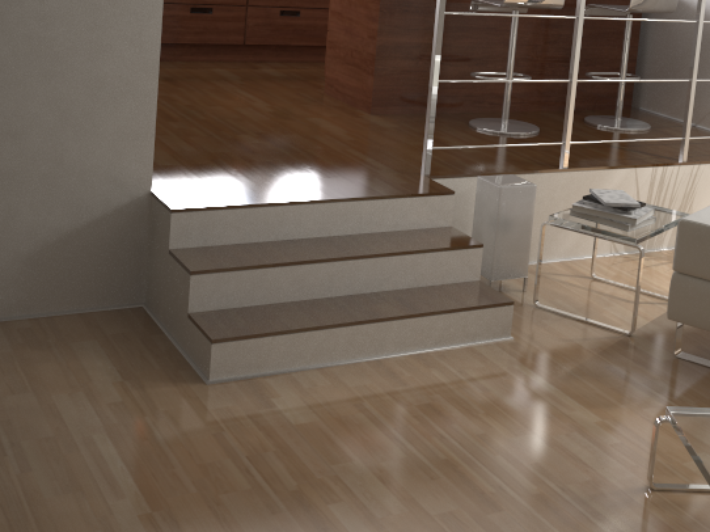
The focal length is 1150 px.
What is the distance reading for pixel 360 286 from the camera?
4452 mm

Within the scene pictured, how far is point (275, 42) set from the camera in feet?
25.2

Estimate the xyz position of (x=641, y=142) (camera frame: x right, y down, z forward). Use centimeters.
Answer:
(154, -65, 609)

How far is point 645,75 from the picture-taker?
7.03 meters

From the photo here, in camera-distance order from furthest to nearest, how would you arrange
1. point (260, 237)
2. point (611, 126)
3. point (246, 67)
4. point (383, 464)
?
point (246, 67), point (611, 126), point (260, 237), point (383, 464)

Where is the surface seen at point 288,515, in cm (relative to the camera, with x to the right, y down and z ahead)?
(-17, 65, 326)

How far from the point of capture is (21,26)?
13.4 feet

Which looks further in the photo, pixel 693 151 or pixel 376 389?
pixel 693 151

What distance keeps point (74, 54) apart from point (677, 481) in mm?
2513

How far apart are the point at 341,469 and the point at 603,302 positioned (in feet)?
6.23

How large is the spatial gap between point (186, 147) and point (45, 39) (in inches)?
46.2

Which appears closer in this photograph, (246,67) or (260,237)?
(260,237)

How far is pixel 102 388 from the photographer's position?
3.93 metres

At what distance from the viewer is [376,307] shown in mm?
4337

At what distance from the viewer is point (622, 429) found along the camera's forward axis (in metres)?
3.85

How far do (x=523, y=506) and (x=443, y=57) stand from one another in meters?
3.49

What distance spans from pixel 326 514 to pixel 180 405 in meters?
0.77

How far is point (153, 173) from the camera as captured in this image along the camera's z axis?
15.6 ft

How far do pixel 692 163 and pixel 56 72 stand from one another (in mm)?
3170

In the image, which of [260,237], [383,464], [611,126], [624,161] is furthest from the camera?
[611,126]

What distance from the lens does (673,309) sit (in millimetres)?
4263

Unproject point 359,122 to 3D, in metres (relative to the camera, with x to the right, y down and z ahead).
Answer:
(0.02, -0.75, 6.04)

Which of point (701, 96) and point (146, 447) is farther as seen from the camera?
point (701, 96)
